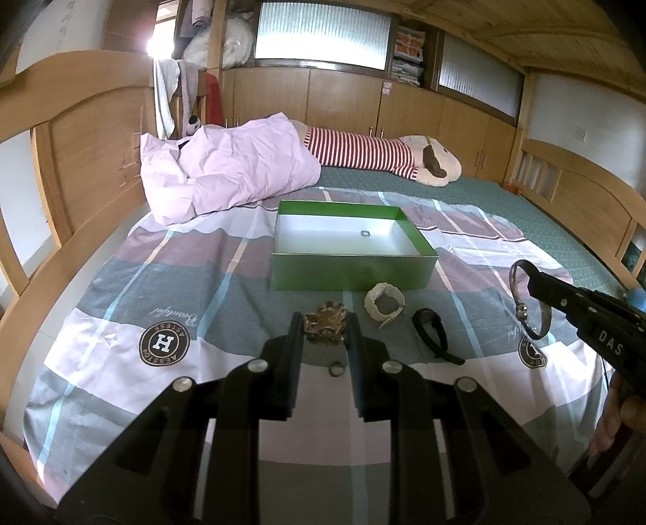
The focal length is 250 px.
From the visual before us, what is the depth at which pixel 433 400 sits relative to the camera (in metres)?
0.06

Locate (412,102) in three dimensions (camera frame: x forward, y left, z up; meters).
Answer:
(1.106, -0.489, 0.841)

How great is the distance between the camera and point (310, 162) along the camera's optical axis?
0.74 meters

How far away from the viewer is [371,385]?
68 millimetres

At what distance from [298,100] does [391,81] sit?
50.4 cm

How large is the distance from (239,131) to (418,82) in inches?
50.28

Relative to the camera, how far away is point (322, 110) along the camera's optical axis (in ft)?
3.66

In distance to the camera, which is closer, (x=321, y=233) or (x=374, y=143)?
(x=321, y=233)

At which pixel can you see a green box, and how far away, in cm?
[351, 271], 38.3 cm

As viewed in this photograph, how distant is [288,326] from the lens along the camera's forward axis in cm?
33.4

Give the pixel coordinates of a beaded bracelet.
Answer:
(325, 329)

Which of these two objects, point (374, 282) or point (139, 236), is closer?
point (374, 282)

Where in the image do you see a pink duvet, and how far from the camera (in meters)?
[226,170], 0.590 meters

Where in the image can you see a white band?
(384,303)

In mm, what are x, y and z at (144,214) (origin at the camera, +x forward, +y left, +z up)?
(533, 479, 111)

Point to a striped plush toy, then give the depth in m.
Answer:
(384, 156), 1.035 m

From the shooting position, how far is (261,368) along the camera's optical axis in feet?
0.23

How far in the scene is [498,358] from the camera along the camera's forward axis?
0.30 metres

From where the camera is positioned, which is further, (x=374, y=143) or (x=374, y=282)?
(x=374, y=143)

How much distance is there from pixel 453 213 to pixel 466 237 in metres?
0.16

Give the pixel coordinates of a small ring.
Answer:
(336, 368)

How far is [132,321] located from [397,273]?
436 millimetres

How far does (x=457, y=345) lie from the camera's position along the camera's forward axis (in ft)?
1.06
